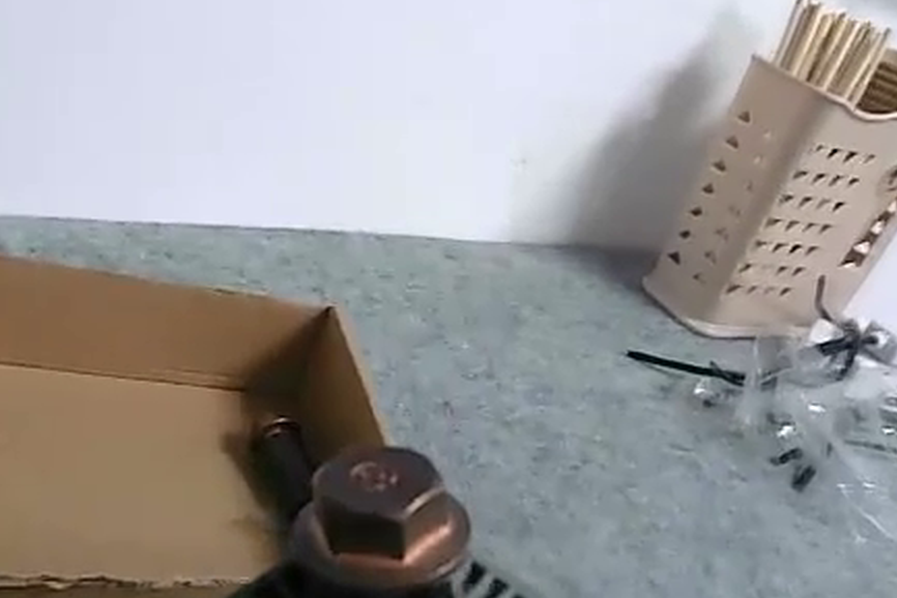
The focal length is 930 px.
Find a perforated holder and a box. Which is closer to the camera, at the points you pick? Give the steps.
Perforated holder: at (811, 178), depth ~ 57.5 cm
Box: at (56, 450), depth ~ 32.4 cm
Comparison: 32.4 < 57.5
Answer: box
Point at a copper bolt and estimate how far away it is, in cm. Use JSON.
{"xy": [382, 512], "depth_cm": 11.2}
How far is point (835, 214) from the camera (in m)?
0.599
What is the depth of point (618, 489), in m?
0.448
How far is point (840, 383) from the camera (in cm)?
57.2
